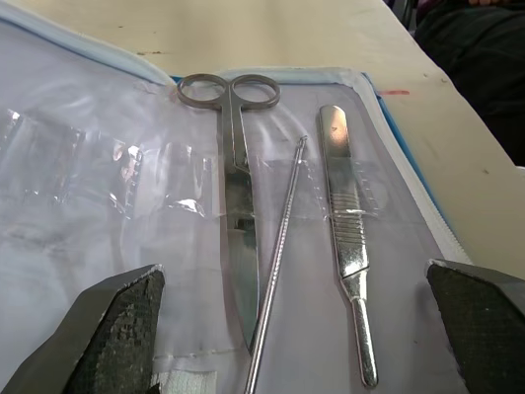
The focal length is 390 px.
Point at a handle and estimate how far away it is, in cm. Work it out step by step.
Position in the image: (359, 308)
Edge pixels: (359, 298), (370, 387)
Apparent size = sqrt((370 - 359)^2 + (387 - 298)^2) = 90 px
True size ≈ 2.2 cm
Depth = focal length * true size / apparent size = 390 * 2.2 / 90 = 9.5 cm
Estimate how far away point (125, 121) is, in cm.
13.9
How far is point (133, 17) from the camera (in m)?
0.216
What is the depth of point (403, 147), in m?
0.152
